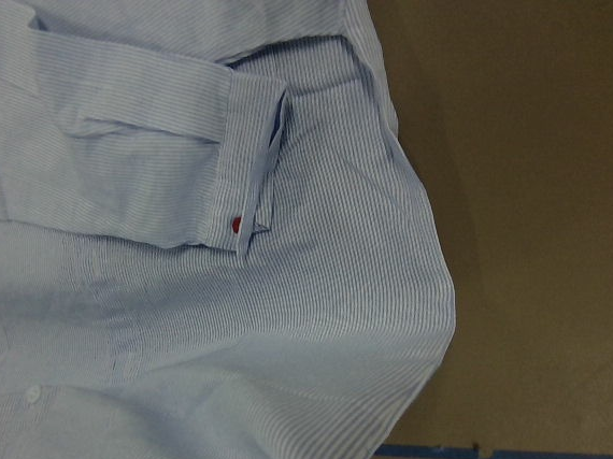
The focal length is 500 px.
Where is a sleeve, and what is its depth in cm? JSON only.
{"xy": [70, 133], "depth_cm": 35.9}
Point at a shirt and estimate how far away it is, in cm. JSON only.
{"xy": [197, 292], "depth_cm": 37.8}
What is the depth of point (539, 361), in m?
0.31
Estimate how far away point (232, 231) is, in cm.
34.8
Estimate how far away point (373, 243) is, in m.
0.32
